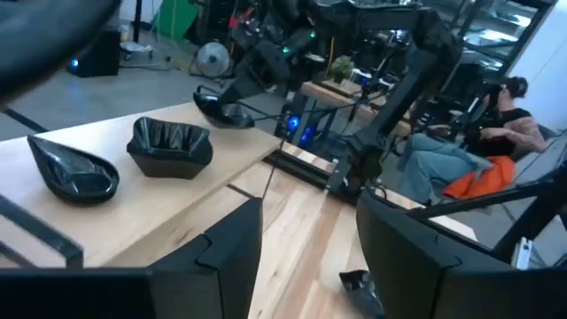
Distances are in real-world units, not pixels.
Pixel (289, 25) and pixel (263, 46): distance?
around 91 mm

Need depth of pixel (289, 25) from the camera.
around 489 mm

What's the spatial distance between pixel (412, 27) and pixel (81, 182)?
around 597 mm

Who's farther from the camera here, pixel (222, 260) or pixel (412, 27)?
pixel (412, 27)

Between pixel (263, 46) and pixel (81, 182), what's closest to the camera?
pixel (81, 182)

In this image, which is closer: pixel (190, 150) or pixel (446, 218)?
pixel (190, 150)

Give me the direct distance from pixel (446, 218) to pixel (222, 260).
around 866 mm

